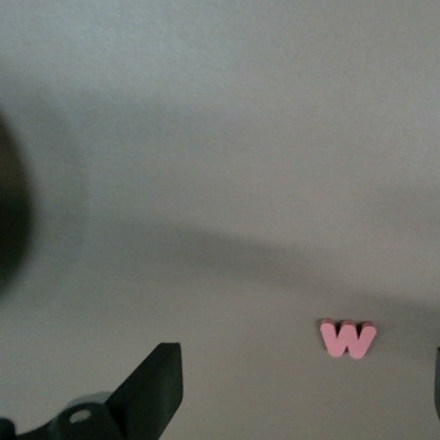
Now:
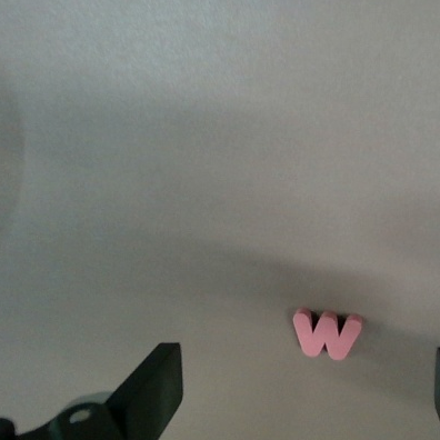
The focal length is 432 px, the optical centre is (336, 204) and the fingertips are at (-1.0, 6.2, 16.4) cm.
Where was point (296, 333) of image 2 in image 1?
[323, 338]
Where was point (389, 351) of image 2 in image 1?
[398, 349]
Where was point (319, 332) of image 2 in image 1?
[342, 337]
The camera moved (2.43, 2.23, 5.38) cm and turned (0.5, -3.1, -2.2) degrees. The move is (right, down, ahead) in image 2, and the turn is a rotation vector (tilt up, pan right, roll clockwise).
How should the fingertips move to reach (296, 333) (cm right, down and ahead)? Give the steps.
In image 1: (323, 338)
Lens distortion: small
With the camera's turn undone = (323, 338) rotated by (-0.5, 3.1, 2.2) degrees = (341, 342)
Parallax in x = 341 − 296 = 45 px
Pixels from centre = 341 − 336 = 5 px
Depth = (focal length × move right − pixels from centre × move ahead) / parallax = (432 × 2.43 − 5 × 5.38) / 45 = (1049.76 − 26.9) / 45 = 1022.86 / 45 = 22.7 cm
Right of the camera = (x − centre x) × depth / focal length = (296 − 336) × 22.7 / 432 = -2.1 cm
Down from the camera = (y − centre y) × depth / focal length = (333 − 204) × 22.7 / 432 = 6.8 cm
From the fingertips = (right, down, depth) − fingertips = (-2.1, 6.8, 22.7) − (-1.0, 6.2, 16.4) = (-1.1, 0.6, 6.3) cm
Would closing now pinch that exact spot? no
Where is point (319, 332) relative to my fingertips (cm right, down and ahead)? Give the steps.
In image 1: (342, 337)
Lens distortion: small
With the camera's turn undone = (342, 337) rotated by (-0.5, 3.1, 2.2) degrees = (360, 342)
Parallax in x = 360 − 319 = 41 px
Pixels from centre = 360 − 336 = 24 px
Depth = (focal length × move right − pixels from centre × move ahead) / parallax = (432 × 2.43 − 24 × 5.38) / 41 = (1049.76 − 129.12) / 41 = 920.64 / 41 = 22.5 cm
Right of the camera = (x − centre x) × depth / focal length = (319 − 336) × 22.5 / 432 = -0.9 cm
Down from the camera = (y − centre y) × depth / focal length = (332 − 204) × 22.5 / 432 = 6.7 cm
From the fingertips = (right, down, depth) − fingertips = (-0.9, 6.7, 22.5) − (-1.0, 6.2, 16.4) = (0.1, 0.5, 6.1) cm
Would closing now pinch that exact spot? no
